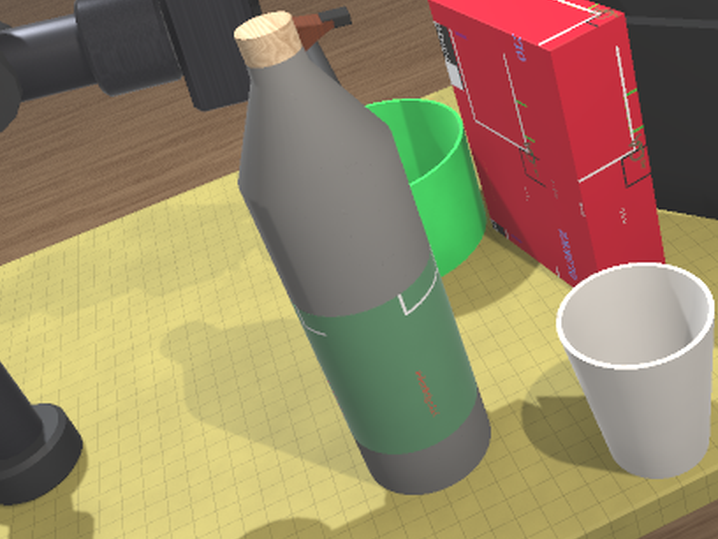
<question>So is the box at (551, 122) further from the camera than 1 m, would you say?
1. Yes 2. No</question>
<answer>2.</answer>
<question>Please report the distance between the lens and point (678, 57).
1. 0.432 m 2. 0.658 m</question>
<answer>2.</answer>
<question>How far off is the cup at (637, 330) from whoever took this picture?
1. 0.577 m 2. 1.319 m 3. 0.872 m</question>
<answer>1.</answer>
<question>what is distance of the bottle at (358, 266) to the camera
1. 1.202 m 2. 0.507 m 3. 0.780 m 4. 0.329 m</question>
<answer>2.</answer>
<question>Need the closer of point (402, 145) and point (704, 215) to the camera.
1. point (704, 215) 2. point (402, 145)</question>
<answer>1.</answer>
<question>I'd like to know the distance between the bottle at (358, 266) and the box at (551, 122).
1. 0.191 m 2. 0.118 m 3. 0.045 m 4. 0.073 m</question>
<answer>1.</answer>
<question>Give me the depth of point (650, 13).
1. 0.396 m 2. 0.870 m</question>
<answer>2.</answer>
